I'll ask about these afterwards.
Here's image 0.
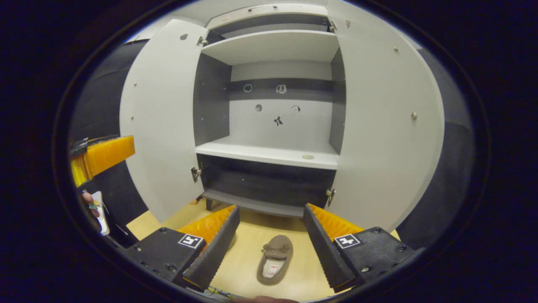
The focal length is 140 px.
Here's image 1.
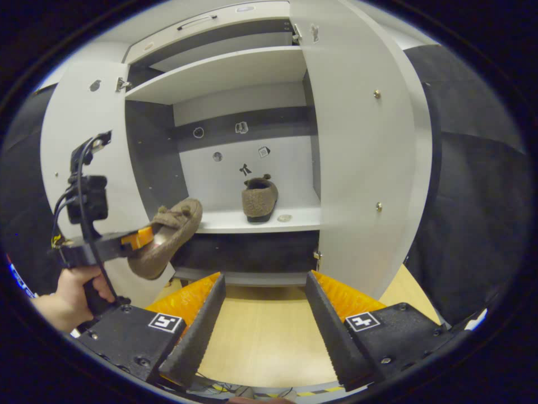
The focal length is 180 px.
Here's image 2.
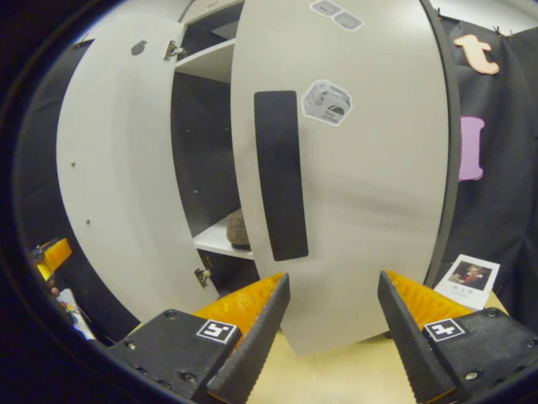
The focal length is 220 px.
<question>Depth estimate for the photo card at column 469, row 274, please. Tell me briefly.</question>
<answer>39.5 centimetres.</answer>
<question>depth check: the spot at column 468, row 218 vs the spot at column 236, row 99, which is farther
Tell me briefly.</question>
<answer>The spot at column 468, row 218 is more distant.</answer>
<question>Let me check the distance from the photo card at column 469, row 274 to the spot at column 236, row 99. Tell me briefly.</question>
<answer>Approximately 77.3 centimetres.</answer>
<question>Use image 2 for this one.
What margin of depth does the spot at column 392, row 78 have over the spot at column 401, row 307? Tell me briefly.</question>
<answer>Looks like 7.6 centimetres.</answer>
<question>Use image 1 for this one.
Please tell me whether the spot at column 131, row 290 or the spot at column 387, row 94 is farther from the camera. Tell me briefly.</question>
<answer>The spot at column 131, row 290 is further.</answer>
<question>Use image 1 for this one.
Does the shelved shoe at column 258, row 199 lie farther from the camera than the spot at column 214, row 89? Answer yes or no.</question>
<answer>No.</answer>
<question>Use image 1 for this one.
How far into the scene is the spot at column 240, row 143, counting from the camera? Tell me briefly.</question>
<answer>59.2 centimetres from the camera.</answer>
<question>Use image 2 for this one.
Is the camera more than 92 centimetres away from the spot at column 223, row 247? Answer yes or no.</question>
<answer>No.</answer>
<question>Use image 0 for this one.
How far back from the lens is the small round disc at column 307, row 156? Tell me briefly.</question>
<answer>36.3 centimetres, roughly.</answer>
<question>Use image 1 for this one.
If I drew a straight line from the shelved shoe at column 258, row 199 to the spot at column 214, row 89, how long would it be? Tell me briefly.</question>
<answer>About 47.1 centimetres.</answer>
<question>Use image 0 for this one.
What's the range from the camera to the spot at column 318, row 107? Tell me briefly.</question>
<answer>About 52.6 centimetres from the camera.</answer>
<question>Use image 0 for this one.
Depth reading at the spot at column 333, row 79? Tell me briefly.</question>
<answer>It's 42.5 centimetres away.</answer>
